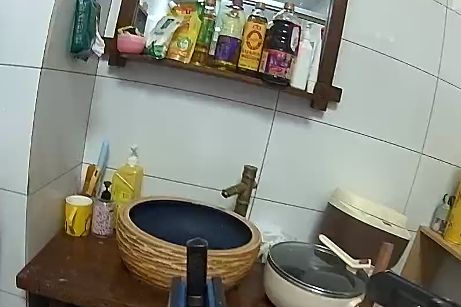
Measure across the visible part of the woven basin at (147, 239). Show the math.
True span ≈ 35.1 cm
Edge pixels: (118, 243), (260, 243)
Span in pixels = 260 − 118 = 142 px
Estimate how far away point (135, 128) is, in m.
1.130
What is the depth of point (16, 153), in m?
0.753
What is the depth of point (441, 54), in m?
1.009
